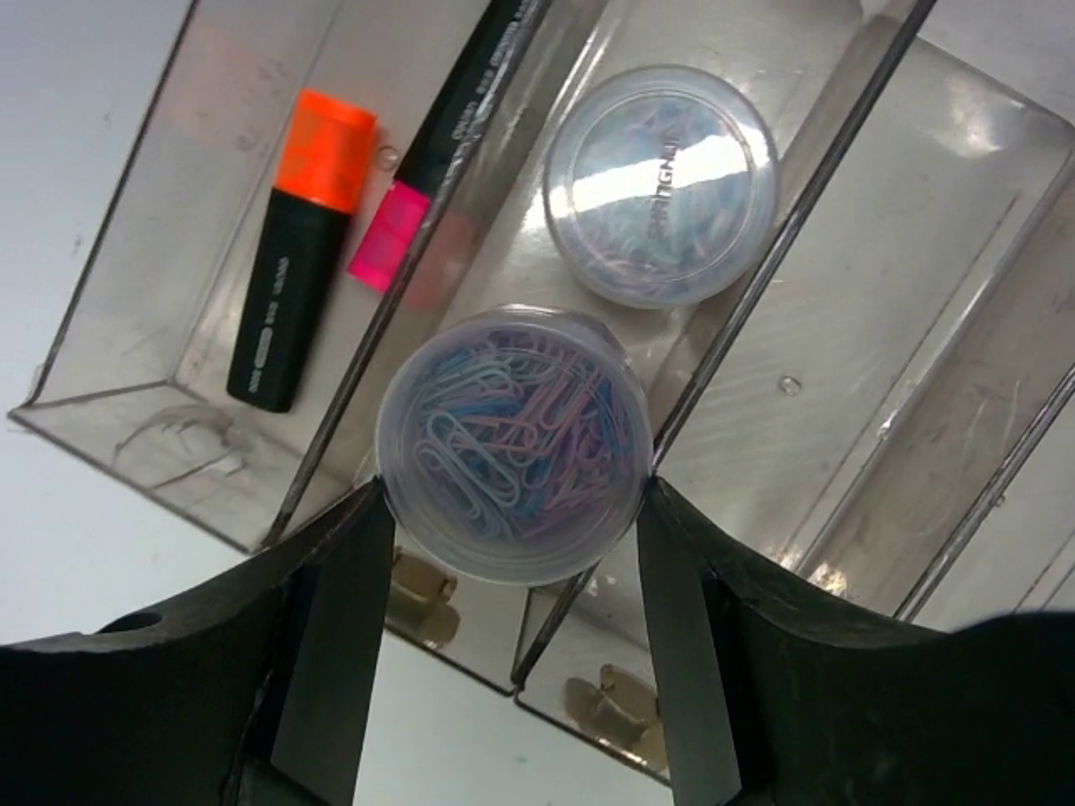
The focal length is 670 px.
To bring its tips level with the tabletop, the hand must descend 0.09 m.
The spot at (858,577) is 0.03 m above the tabletop.
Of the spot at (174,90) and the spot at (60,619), the spot at (60,619) is lower.
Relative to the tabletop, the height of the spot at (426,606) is 0.04 m.
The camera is 0.23 m above the tabletop.
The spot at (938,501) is 0.04 m above the tabletop.
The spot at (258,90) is 0.02 m above the tabletop.
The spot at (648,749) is 0.05 m above the tabletop.
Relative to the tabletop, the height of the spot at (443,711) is 0.00 m.
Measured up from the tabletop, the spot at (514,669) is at 0.06 m.
